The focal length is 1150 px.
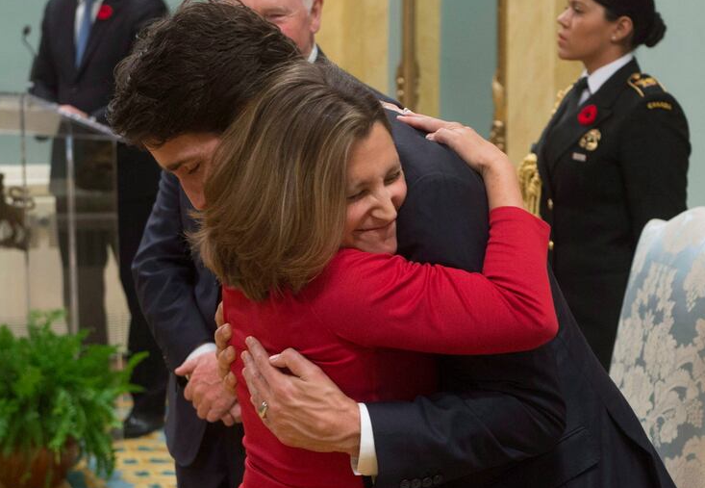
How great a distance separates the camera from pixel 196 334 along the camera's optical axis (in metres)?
2.13

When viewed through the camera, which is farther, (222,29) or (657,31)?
(657,31)

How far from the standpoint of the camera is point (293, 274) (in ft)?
4.27

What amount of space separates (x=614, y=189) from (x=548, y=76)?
2184 mm

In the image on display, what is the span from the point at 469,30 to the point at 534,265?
205 inches

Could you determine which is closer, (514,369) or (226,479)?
(514,369)

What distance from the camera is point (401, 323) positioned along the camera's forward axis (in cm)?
130

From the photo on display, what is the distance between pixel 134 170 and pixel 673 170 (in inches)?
94.5

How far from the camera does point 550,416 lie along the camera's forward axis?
137 cm

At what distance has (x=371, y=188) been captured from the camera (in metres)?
1.32

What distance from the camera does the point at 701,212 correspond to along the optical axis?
83.0 inches

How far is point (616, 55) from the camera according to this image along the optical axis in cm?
378

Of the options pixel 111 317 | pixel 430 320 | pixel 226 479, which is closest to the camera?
pixel 430 320

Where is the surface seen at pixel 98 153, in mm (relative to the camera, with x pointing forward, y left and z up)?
(4789, 1054, 375)

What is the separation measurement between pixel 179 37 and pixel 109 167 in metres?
3.41

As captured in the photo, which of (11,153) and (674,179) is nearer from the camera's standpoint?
(674,179)

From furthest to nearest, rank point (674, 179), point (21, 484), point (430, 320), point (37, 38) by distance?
point (37, 38) → point (21, 484) → point (674, 179) → point (430, 320)

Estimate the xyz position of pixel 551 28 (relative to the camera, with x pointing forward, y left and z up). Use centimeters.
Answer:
(559, -97, 104)

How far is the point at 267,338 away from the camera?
1423 mm

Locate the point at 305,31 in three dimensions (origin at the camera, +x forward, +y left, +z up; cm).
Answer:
(244, 10, 45)

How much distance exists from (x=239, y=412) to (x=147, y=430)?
3.12 metres

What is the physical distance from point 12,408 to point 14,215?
3.59ft

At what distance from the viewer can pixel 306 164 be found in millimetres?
1291
